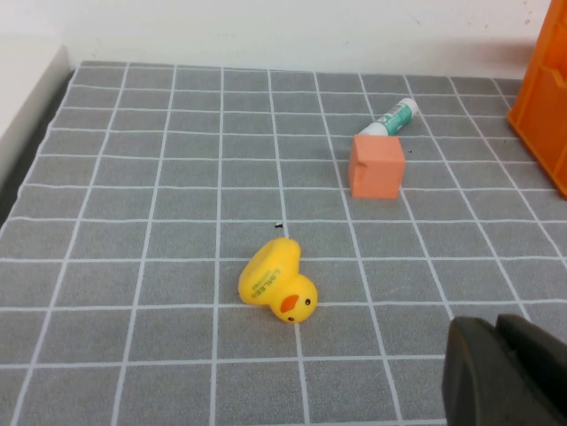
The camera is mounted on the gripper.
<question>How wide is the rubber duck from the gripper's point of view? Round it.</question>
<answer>About 4cm</answer>
